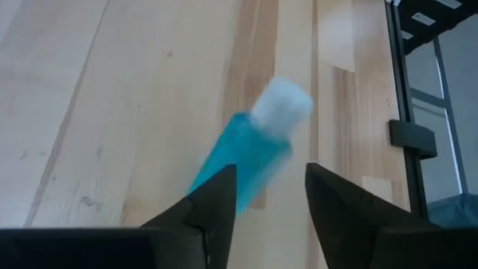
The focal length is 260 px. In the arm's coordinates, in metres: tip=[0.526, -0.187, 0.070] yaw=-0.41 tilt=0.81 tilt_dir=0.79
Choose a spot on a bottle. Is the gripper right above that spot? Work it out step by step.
Bottle: pixel (253, 145)
Where the gripper would land: (227, 195)
Offset right in the picture ≈ -0.010 m, ignoring height (the point only appears right of the landing spot because of the viewpoint)
Offset up in the picture ≈ 0.011 m
Picture right, in the arm's axes = (cos(yaw), sin(yaw)) = (cos(-0.41), sin(-0.41)) = (0.917, -0.399)
Picture up, in the arm's axes = (-sin(yaw), cos(yaw)) = (0.399, 0.917)
Move = offset right × picture right + offset up × picture up = -0.010 × (0.917, -0.399) + 0.011 × (0.399, 0.917) = (-0.005, 0.014) m
New position = tip + move = (0.526, -0.187) + (-0.005, 0.014) = (0.521, -0.173) m
Length of the move = √((-0.005)² + 0.014²) = 0.015 m
Lined up (within 0.02 m)? 0.015 < 0.02, so yes
